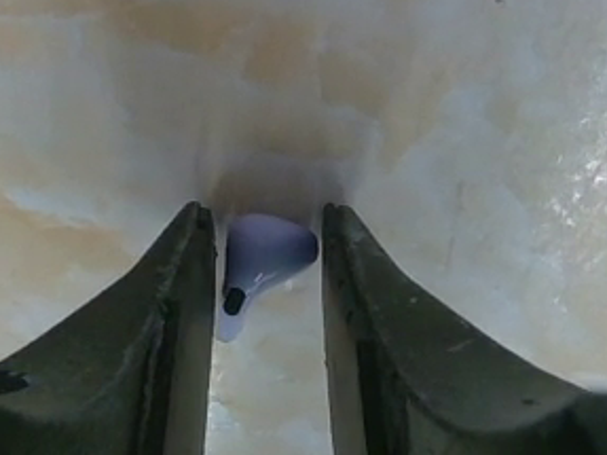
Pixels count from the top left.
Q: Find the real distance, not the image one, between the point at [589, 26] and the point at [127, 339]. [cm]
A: From the point at [589, 26] to the point at [127, 339] it is 8.4cm.
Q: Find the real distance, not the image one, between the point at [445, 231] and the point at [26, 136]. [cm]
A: From the point at [445, 231] to the point at [26, 136] it is 7.7cm.
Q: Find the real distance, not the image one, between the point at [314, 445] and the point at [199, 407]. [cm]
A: From the point at [314, 445] to the point at [199, 407] it is 8.6cm.
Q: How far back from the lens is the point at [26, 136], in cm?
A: The estimated depth of the point at [26, 136] from the camera is 14.6cm.
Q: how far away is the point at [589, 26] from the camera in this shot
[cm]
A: The distance from the camera to the point at [589, 26] is 12.6cm.
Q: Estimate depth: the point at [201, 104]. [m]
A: Looking through the camera, the point at [201, 104] is about 0.139m away.
